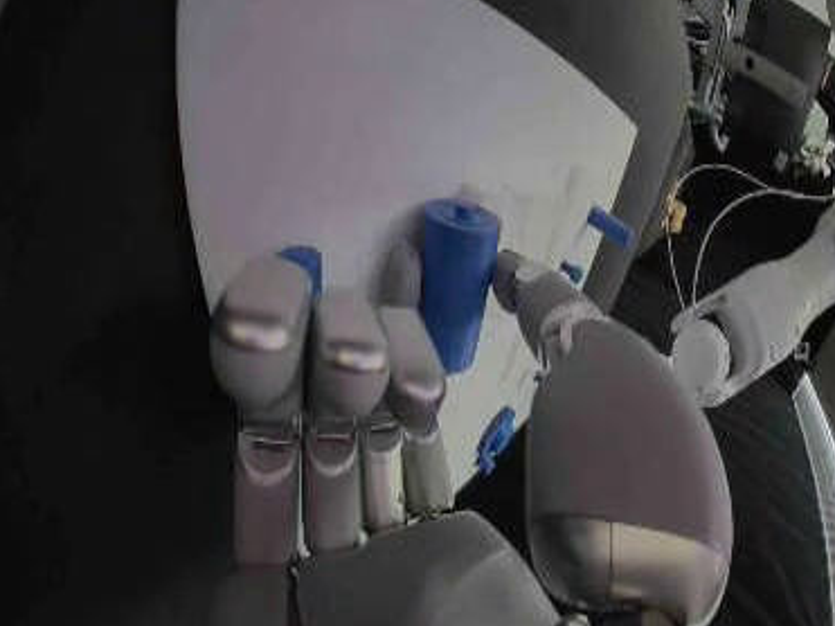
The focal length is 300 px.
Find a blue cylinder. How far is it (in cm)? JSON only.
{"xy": [460, 251], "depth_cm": 11.6}
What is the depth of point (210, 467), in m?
0.11
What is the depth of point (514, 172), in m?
0.15
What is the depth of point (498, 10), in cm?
9.8
